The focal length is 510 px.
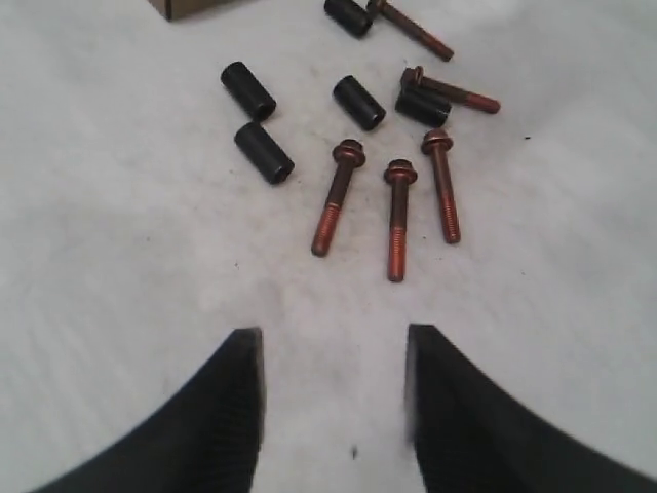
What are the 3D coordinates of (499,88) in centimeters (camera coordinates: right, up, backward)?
(13.6, 10.8, -40.7)

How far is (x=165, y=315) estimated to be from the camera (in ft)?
0.797

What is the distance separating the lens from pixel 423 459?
0.105 m

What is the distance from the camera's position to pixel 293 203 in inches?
11.64

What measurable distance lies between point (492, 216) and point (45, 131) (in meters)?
0.270

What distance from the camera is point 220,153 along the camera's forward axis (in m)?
0.300

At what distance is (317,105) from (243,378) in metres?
0.269

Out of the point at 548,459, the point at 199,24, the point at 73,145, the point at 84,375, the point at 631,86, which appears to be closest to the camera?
the point at 548,459

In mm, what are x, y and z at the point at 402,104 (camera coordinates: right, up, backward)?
(51, 84, -352)

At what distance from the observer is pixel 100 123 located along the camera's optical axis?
0.286m

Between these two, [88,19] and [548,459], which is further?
[88,19]

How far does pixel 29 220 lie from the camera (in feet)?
0.812

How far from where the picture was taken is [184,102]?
31.1 cm

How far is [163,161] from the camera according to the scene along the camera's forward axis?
28.6 centimetres

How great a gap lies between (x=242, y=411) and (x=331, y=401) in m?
0.158

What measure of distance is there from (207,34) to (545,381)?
0.995 feet

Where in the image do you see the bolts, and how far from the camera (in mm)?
(399, 217), 302 mm

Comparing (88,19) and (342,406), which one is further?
(88,19)
